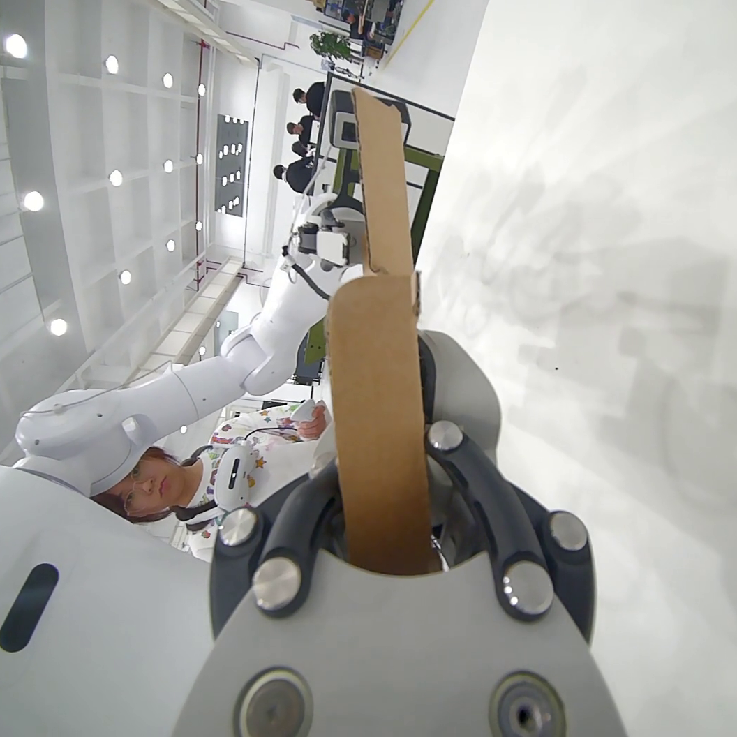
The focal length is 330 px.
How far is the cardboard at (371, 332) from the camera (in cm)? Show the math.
Actual span ≈ 2.1 cm
Edges: (327, 336), (416, 329)
Span in the image = √((416 − 327)² + (336 − 329)²) = 89 px
Depth = focal length × actual span ÷ span in the image = 330 × 2.1 ÷ 89 = 7.8 cm
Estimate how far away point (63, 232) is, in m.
3.706
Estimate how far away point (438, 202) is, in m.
0.566
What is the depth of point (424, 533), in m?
0.084
